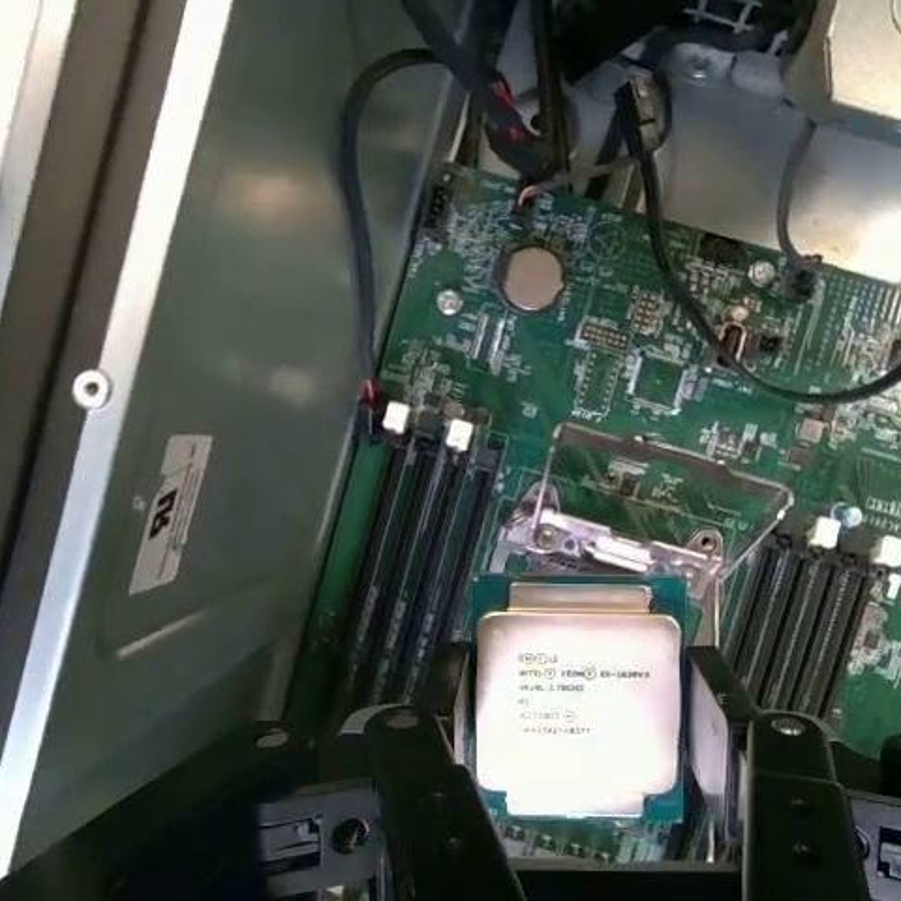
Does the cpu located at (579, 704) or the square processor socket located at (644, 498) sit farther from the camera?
square processor socket
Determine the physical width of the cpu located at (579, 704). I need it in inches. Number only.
1.5
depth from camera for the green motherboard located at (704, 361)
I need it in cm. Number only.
24.0
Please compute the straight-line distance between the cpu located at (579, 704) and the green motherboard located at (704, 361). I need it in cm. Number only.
13.8
